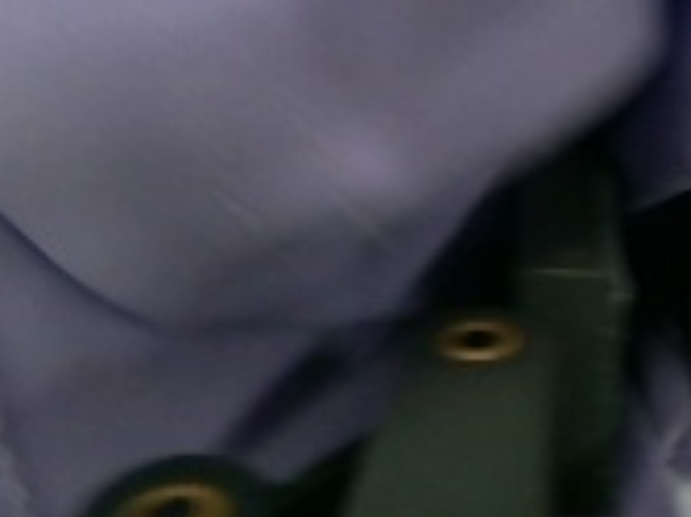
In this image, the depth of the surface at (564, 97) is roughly 0.090 m.
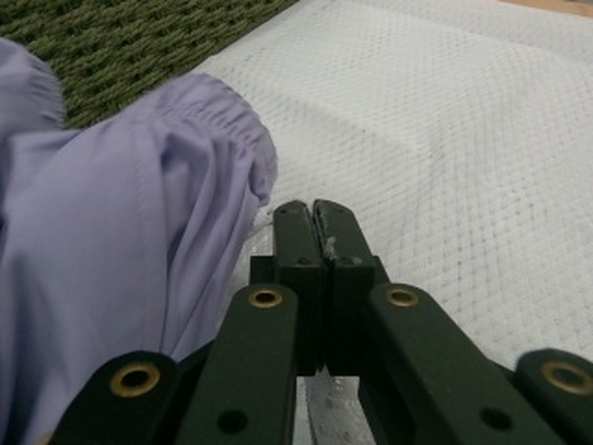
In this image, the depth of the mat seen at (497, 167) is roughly 0.214 m.
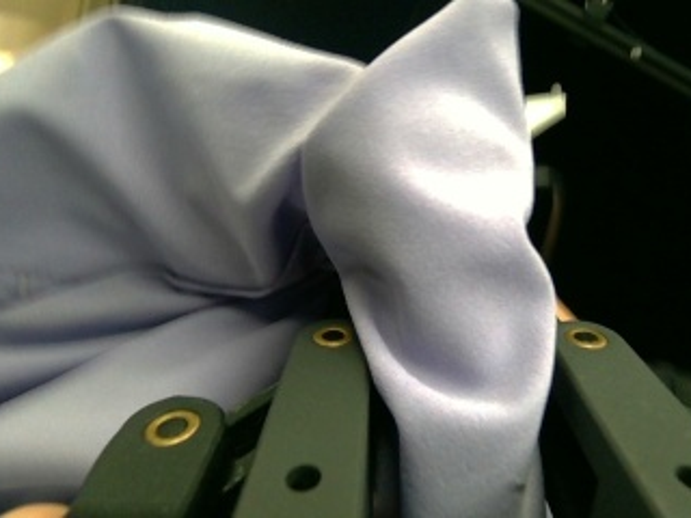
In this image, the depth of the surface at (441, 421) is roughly 0.060 m.
